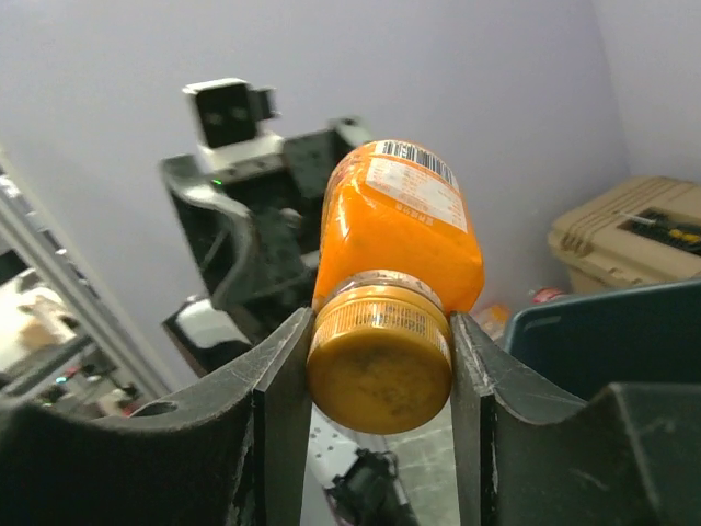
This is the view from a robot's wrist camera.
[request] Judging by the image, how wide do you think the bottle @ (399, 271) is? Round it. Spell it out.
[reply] Two inches
